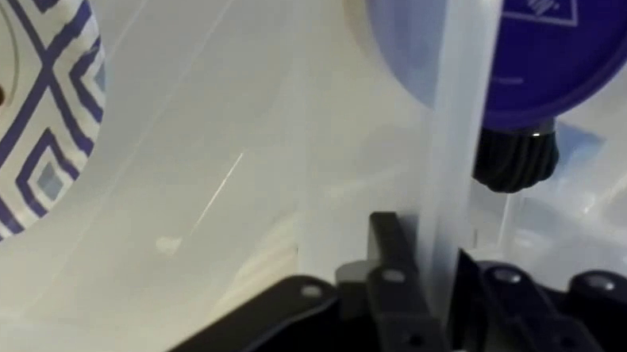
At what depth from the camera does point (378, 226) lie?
160 millimetres

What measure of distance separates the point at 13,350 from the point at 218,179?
14.4 cm

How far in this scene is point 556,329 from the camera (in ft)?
0.34

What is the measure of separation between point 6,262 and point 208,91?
0.13 metres

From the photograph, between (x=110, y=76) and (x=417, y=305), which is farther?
(x=110, y=76)

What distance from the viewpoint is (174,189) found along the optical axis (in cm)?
32.5

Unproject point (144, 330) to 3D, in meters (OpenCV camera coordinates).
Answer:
(-0.106, 0.098, 0.362)

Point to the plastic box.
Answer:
(453, 143)

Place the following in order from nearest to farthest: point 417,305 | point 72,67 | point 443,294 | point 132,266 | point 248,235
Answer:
point 417,305
point 443,294
point 72,67
point 132,266
point 248,235

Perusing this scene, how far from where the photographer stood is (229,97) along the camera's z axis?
12.67 inches

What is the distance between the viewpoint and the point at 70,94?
0.22 meters

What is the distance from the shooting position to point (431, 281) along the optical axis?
0.454ft

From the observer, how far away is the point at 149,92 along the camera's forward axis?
287 millimetres

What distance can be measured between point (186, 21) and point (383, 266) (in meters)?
0.19

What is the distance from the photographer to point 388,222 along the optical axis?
16.1 cm

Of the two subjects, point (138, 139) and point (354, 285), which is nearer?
point (354, 285)

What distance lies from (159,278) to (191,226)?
1.50 inches

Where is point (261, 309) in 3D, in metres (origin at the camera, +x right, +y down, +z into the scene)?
(-0.010, 0.026, 0.113)
